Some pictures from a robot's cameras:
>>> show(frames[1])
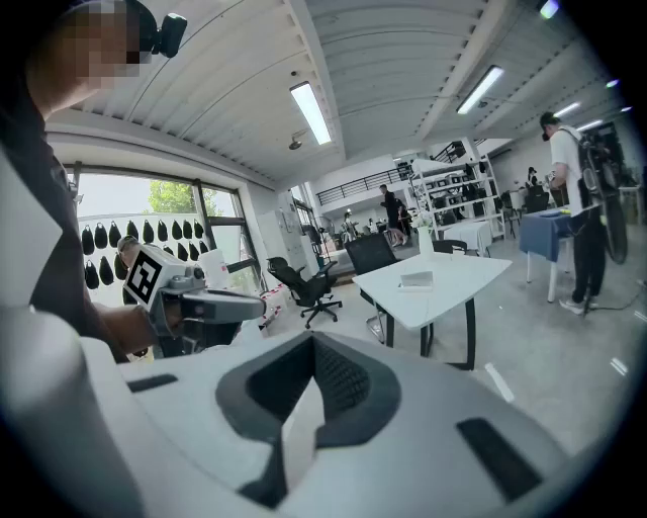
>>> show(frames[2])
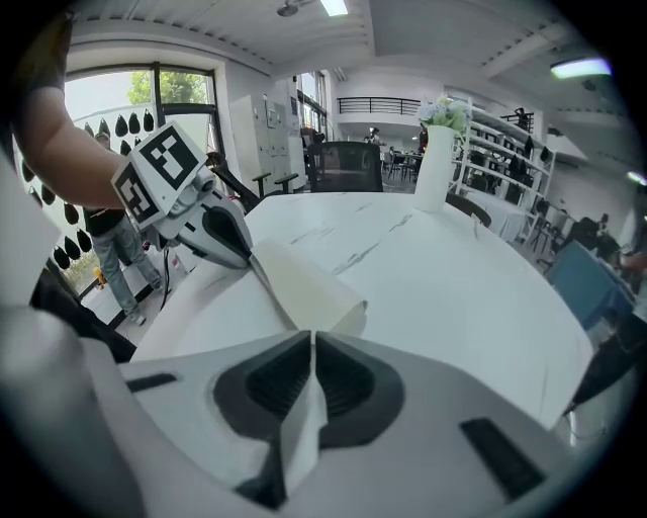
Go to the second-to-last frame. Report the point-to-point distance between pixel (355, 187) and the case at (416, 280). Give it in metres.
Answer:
~4.78 meters
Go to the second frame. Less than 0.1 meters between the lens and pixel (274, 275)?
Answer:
Nope
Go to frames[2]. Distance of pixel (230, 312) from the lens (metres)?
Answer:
~0.16 meters
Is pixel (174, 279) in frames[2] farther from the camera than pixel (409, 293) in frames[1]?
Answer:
Yep
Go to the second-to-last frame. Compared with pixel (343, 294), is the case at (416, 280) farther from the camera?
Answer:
Nope
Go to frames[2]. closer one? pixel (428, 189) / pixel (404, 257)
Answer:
Pixel (404, 257)
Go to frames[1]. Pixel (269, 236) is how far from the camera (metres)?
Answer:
~2.85 meters
